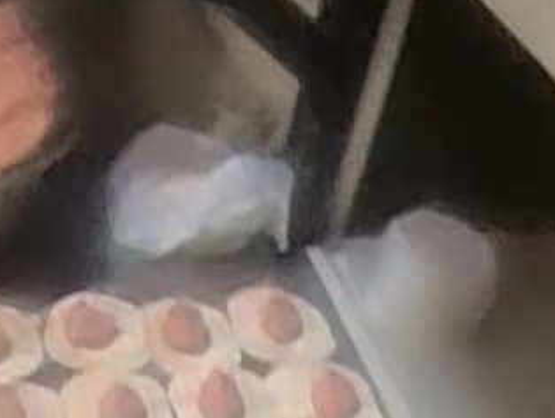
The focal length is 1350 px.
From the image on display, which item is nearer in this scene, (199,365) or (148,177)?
(199,365)

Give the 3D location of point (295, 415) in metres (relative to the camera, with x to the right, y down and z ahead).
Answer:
(0.012, 0.140, 0.919)

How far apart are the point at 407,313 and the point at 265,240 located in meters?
0.125

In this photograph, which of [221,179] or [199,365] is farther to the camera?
[221,179]

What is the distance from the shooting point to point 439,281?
1.062 meters

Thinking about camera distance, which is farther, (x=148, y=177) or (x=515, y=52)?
(x=148, y=177)

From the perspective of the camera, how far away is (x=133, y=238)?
104.1cm

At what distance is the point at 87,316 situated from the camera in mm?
964

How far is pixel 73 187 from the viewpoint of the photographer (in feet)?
3.496

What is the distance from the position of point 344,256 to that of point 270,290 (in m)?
0.076

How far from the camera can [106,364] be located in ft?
3.053

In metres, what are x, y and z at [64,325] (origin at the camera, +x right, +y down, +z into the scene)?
(-0.151, 0.082, 0.949)

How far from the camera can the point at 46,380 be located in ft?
2.990

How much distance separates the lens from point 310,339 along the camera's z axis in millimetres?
1012

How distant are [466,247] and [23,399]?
371 millimetres

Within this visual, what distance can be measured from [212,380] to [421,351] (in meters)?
0.202

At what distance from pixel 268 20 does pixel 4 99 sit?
20.7 cm

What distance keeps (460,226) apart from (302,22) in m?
0.203

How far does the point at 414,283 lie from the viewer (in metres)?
1.070

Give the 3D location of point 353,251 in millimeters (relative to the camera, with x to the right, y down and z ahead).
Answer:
(60, 34, 1088)

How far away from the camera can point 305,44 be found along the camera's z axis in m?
1.028
